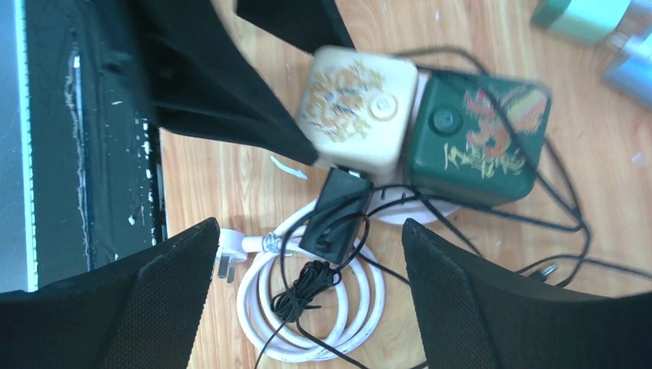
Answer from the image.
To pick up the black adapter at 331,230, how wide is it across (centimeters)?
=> Roughly 2.6 centimeters
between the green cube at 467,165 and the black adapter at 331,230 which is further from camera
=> The black adapter
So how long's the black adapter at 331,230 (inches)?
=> Roughly 1.9 inches
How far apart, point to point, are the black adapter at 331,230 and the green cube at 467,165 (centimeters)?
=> Roughly 7.3 centimeters
